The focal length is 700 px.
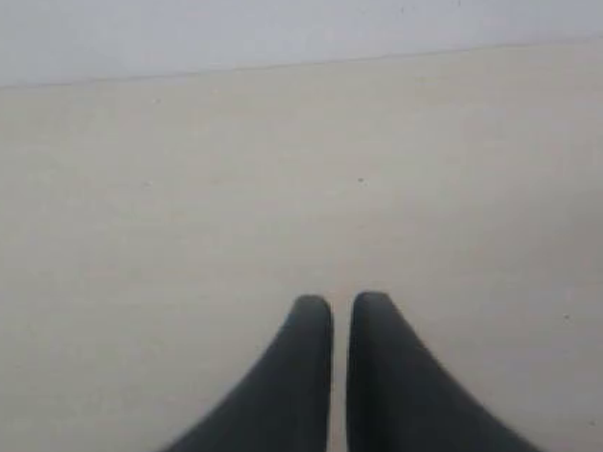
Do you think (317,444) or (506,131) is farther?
(506,131)

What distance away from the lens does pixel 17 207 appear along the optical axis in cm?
54.0

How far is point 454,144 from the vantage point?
0.541 meters

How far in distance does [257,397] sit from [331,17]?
622 mm

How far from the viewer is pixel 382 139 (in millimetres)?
563

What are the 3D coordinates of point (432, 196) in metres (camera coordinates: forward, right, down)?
(0.486, 0.092, -0.021)

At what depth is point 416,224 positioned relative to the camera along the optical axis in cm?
46.2

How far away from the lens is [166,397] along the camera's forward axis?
14.52 inches

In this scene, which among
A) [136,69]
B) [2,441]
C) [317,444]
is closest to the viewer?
[317,444]

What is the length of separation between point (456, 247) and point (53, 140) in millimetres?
378

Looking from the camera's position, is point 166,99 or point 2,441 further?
point 166,99

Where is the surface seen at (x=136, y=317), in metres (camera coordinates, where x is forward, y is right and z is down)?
(0.422, -0.096, 0.053)

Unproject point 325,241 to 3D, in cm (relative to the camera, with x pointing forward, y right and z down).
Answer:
(45.8, 1.6, 1.0)

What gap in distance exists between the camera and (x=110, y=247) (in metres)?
0.483

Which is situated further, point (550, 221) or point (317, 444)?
point (550, 221)

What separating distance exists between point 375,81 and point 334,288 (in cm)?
29.8

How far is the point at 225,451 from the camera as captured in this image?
0.070 m

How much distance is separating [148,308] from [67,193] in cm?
16.7

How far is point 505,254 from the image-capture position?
1.392 feet

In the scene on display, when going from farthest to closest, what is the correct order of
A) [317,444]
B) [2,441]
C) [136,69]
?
[136,69], [2,441], [317,444]

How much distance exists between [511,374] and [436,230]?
127 millimetres

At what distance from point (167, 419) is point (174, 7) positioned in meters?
0.424

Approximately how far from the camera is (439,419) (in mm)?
77
